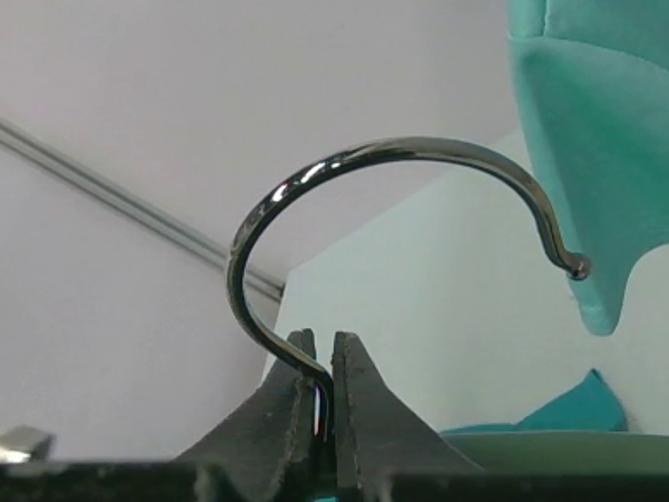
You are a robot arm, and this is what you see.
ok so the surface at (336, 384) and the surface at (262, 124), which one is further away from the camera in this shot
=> The surface at (262, 124)
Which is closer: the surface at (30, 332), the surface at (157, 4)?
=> The surface at (157, 4)
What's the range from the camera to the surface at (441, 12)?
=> 77 centimeters
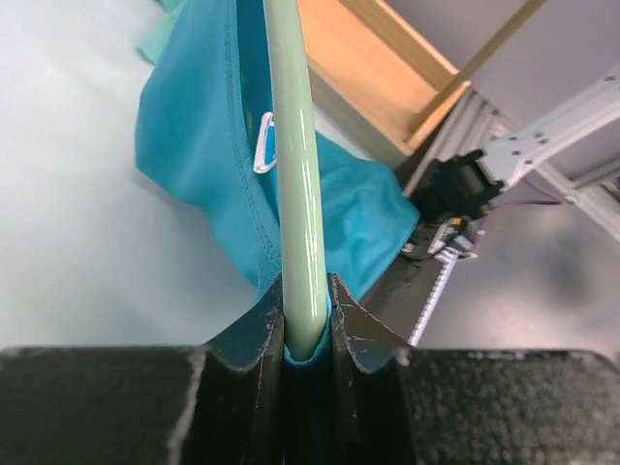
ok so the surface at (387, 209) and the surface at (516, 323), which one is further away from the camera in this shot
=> The surface at (516, 323)
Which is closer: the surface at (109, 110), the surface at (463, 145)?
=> The surface at (109, 110)
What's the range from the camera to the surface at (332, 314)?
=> 10 centimeters
